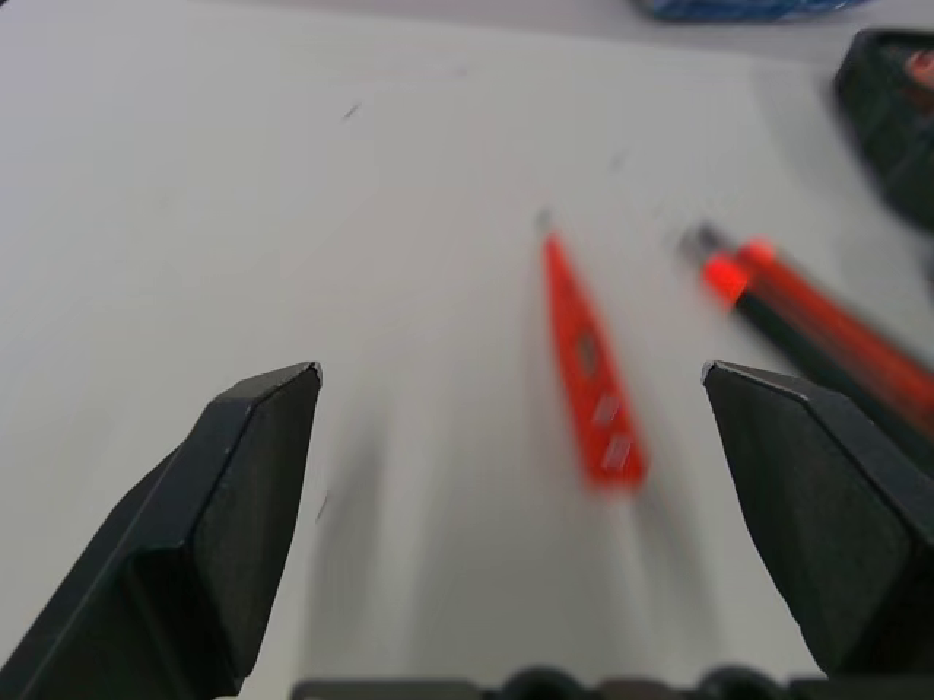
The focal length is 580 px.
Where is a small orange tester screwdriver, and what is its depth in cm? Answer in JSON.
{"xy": [601, 411], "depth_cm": 16.3}
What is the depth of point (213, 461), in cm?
6.6
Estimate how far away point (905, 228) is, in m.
0.233
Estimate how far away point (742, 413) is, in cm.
9.1
